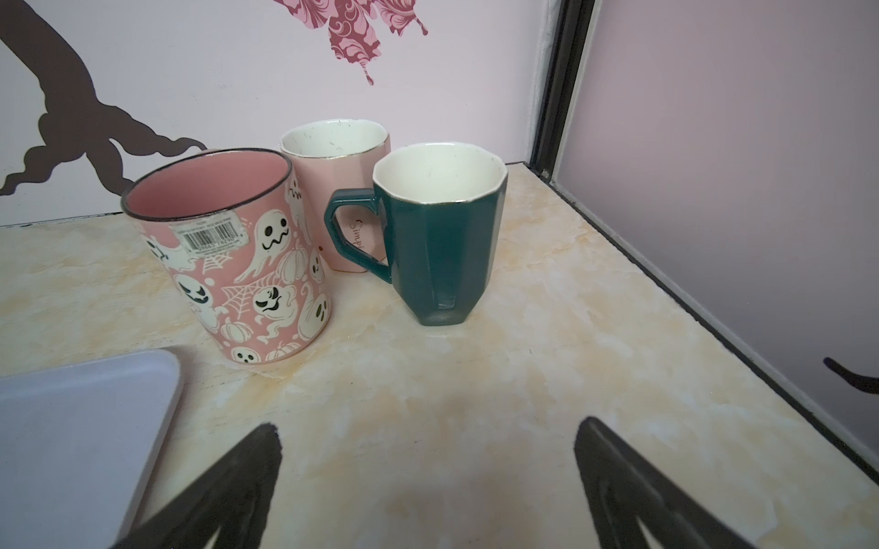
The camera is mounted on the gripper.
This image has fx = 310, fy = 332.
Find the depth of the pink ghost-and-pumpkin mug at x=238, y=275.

roughly 0.177 m

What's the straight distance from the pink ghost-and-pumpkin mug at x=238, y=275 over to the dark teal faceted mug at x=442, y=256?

roughly 0.121 m

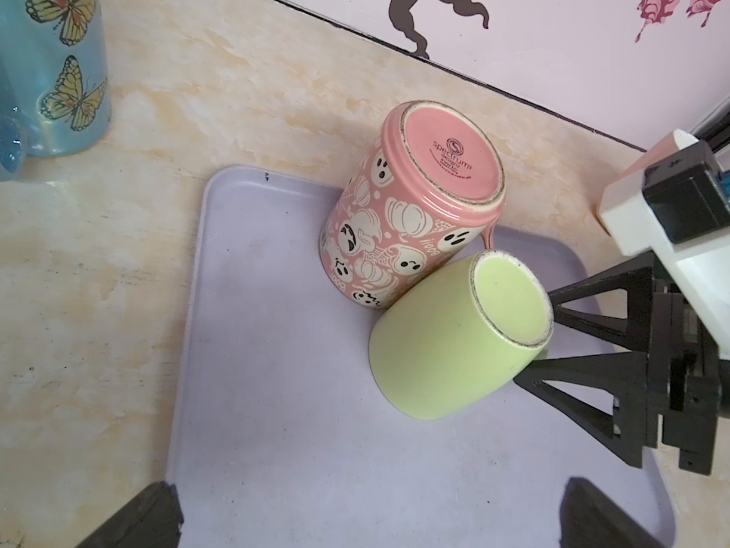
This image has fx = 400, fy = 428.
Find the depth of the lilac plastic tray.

roughly 0.222 m

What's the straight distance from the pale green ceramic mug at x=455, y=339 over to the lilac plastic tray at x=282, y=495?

roughly 0.125 m

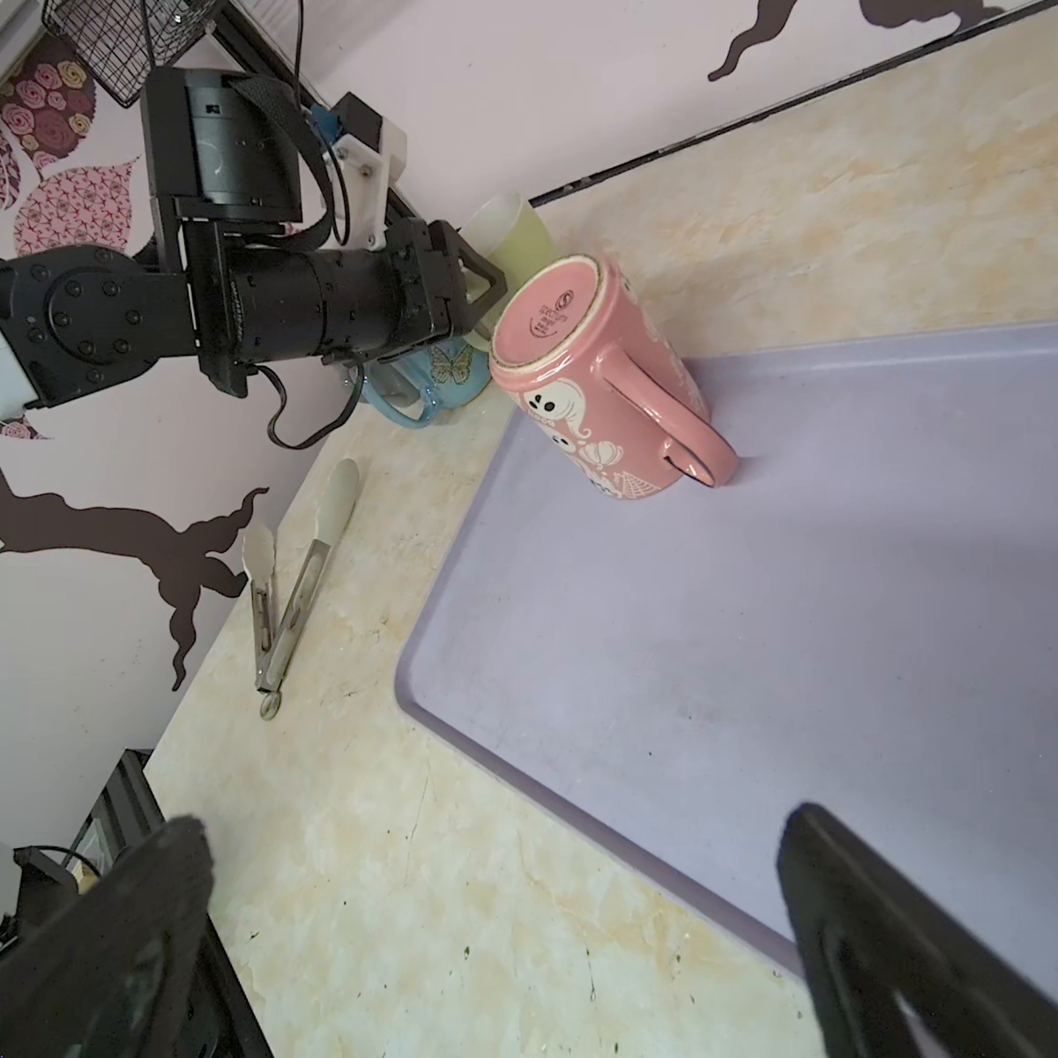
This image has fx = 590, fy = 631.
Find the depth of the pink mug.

roughly 0.311 m

